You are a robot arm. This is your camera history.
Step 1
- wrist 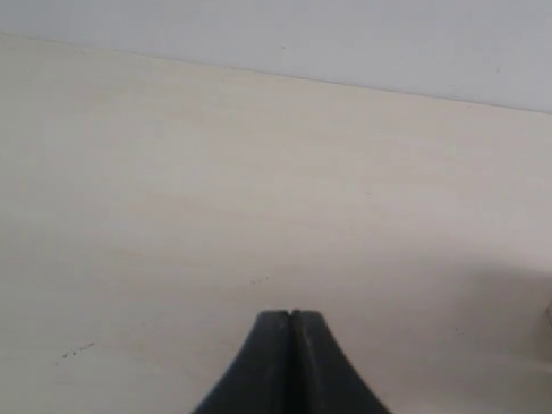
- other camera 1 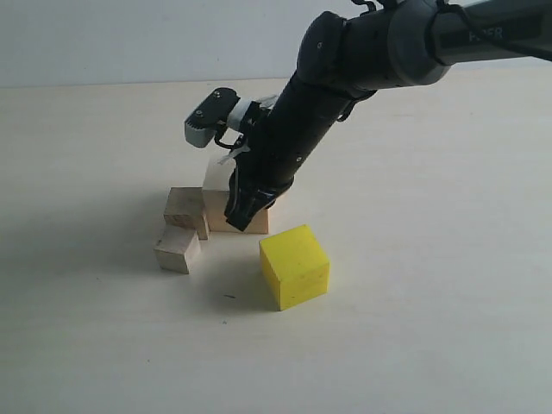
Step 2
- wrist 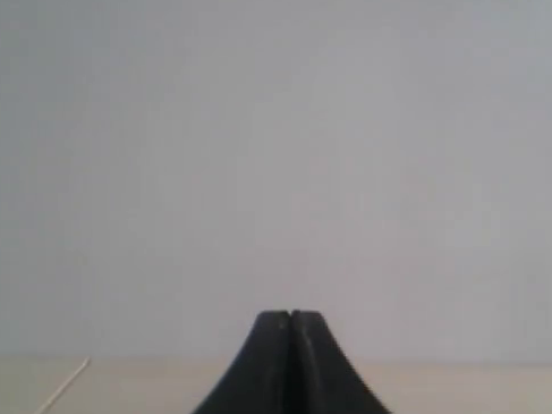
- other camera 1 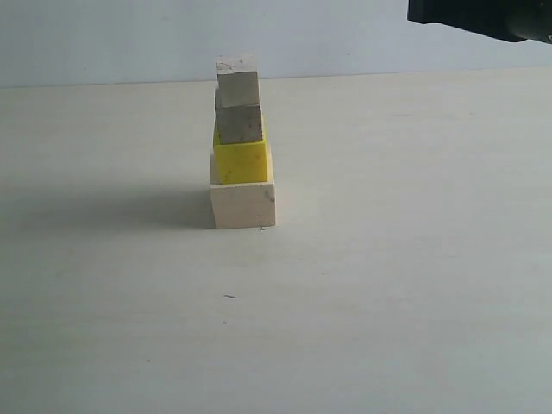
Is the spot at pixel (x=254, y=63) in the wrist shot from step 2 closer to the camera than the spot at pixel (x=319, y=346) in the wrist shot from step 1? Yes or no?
no
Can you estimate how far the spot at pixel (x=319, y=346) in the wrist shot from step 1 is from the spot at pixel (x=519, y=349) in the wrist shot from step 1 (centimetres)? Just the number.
30.7
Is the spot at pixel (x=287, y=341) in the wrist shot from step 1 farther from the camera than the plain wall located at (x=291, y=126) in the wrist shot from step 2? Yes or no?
no
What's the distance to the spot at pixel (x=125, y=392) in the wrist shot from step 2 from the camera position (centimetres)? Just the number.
67.6
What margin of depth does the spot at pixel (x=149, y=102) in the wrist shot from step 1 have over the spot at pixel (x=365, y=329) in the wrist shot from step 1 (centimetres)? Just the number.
22.6
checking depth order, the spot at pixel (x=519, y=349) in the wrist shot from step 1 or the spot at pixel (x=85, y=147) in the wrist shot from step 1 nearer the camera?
spot at pixel (x=519, y=349) in the wrist shot from step 1
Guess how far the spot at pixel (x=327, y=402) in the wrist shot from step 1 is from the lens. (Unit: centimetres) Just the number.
8.1
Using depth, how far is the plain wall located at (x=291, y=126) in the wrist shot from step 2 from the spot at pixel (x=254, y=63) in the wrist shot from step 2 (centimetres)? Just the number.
8.2
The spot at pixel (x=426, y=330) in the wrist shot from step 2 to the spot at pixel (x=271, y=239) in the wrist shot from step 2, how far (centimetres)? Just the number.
22.6
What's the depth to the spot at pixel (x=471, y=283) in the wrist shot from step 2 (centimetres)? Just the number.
67.1
